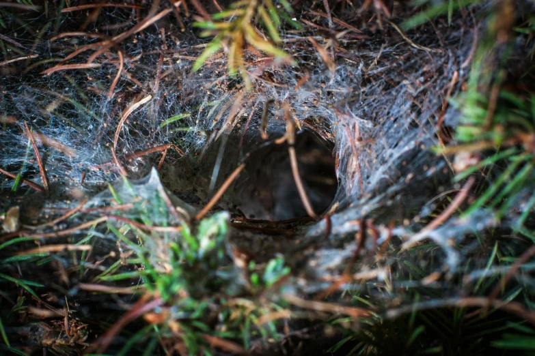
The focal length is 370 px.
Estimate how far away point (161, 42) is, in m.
0.082
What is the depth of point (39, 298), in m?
0.076
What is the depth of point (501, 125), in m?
0.050
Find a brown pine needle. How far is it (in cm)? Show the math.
Pixel: (295, 166)
Edges: (285, 109), (309, 215)
Size in pixels = √((309 - 285)² + (215 - 109)²) = 109 px
Real size ≈ 1.7 cm
Distance from the camera = focal length × real size / size in pixels = 370 × 1.7 / 109 = 5.8 cm
